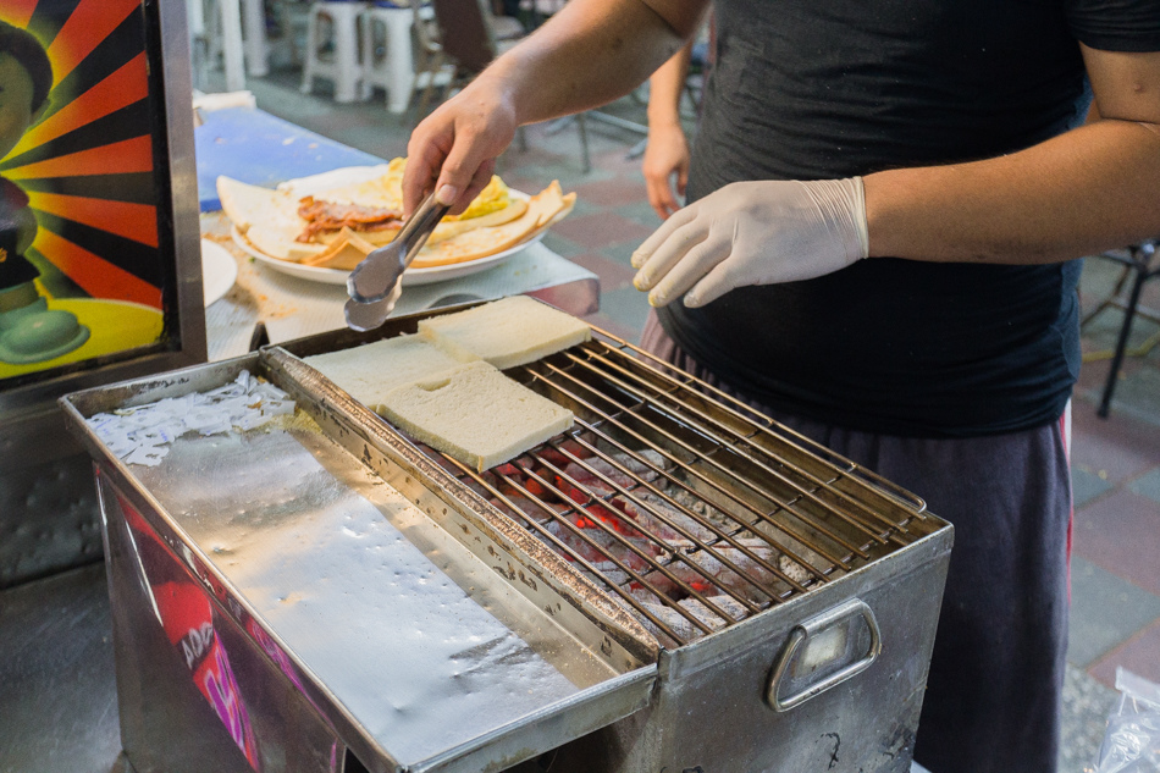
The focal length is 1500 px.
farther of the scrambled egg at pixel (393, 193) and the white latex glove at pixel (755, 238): the scrambled egg
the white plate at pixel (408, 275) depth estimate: 141 cm
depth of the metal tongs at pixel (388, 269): 116 cm
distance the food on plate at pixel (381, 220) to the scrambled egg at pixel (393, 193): 11 cm
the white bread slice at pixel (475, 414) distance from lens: 108 cm
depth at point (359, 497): 102 cm
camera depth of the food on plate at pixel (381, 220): 148 cm
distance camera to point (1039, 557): 120 cm
